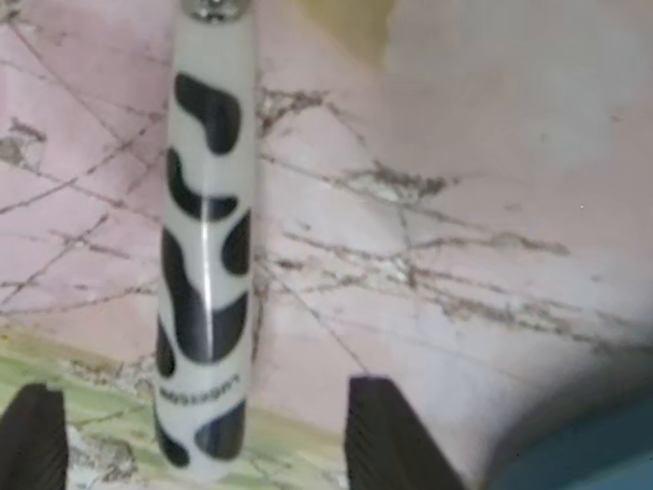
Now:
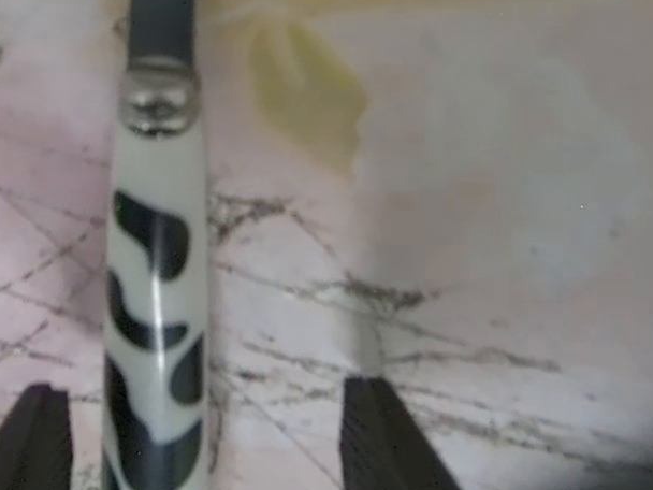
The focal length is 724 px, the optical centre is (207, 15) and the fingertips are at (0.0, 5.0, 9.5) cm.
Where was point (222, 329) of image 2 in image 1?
[264, 218]
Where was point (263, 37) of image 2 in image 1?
out of view
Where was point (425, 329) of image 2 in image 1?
[447, 214]
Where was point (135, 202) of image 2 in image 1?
[194, 81]
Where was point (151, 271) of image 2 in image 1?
[207, 146]
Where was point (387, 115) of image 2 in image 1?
[413, 10]
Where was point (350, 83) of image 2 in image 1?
out of view
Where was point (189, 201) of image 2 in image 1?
[240, 84]
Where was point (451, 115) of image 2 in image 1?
[470, 9]
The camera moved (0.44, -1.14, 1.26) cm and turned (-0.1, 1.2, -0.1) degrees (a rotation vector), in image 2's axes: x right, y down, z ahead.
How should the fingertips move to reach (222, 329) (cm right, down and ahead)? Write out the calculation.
Match in image 1: (264, 218)
Lens distortion: small
With the camera's turn undone = (264, 218) rotated by (0.1, -1.2, 0.1) degrees = (248, 216)
Shift in y = 216 - 329 = -113 px
Pixels from centre = 216 - 15 = 201 px
Depth = (focal length × move down - pixels from centre × move ahead) / shift = (724 × (-1.14) - 201 × 1.26) / (-113) = (-825.36 - 253.26) / (-113) = -1078.62 / (-113) = 9.5 cm
Right of the camera ≈ 0.2 cm
Down from the camera ≈ 3.9 cm
From the fingertips = (right, down, depth) - fingertips = (0.2, 3.9, 9.5) - (0.0, 5.0, 9.5) = (0.2, -1.1, 0.0) cm
Would the fingertips close on that exact spot? maybe
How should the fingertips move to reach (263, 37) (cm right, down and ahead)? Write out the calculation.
Match in image 1: out of view, so can't triangulate
Depth by eye ≈ 8.0 cm
Right of the camera = (x - centre x) × depth / focal length = (263 - 207) × 8.0 / 724 = 0.6 cm
Down from the camera = (y - centre y) × depth / focal length = (37 - 15) × 8.0 / 724 = 0.2 cm
From the fingertips = (right, down, depth) - fingertips = (0.6, 0.2, 8.0) - (0.0, 5.0, 9.5) = (0.6, -4.8, -1.5) cm
Would the fingertips close on that exact spot? no
